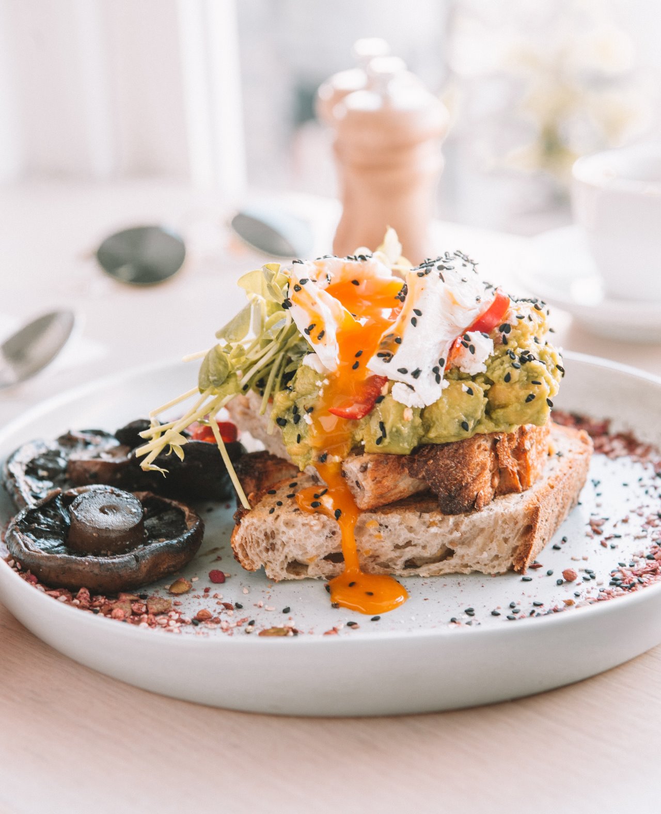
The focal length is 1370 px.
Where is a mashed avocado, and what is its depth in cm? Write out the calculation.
Pixel: (458, 401)
Endpoints: (282, 437), (561, 364)
Size in pixels = √((561 − 282)² + (437 − 364)²) = 288 px
Actual size ≈ 9.3 cm
Distance from the camera = focal length × actual size ÷ size in pixels = 1370 × 9.3 ÷ 288 = 44.2 cm
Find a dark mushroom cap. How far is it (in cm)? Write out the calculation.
Pixel: (103, 570)
Endpoints: (6, 545), (200, 543)
Size in pixels = √((200 − 6)² + (545 − 543)²) = 194 px
Actual size ≈ 6.2 cm
Distance from the camera = focal length × actual size ÷ size in pixels = 1370 × 6.2 ÷ 194 = 43.8 cm
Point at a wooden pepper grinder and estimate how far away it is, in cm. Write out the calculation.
Pixel: (388, 159)
Endpoints: (373, 249), (394, 57)
Size in pixels = √((394 − 373)² + (249 − 57)²) = 193 px
Actual size ≈ 9.1 cm
Distance from the camera = focal length × actual size ÷ size in pixels = 1370 × 9.1 ÷ 193 = 64.6 cm
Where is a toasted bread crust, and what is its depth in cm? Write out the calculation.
Pixel: (418, 528)
Endpoints: (234, 554), (574, 503)
Size in pixels = √((574 − 234)² + (554 − 503)²) = 344 px
Actual size ≈ 11.1 cm
Distance from the camera = focal length × actual size ÷ size in pixels = 1370 × 11.1 ÷ 344 = 44.2 cm
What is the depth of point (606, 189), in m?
0.600
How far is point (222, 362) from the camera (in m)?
0.459
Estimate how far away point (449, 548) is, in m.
0.449
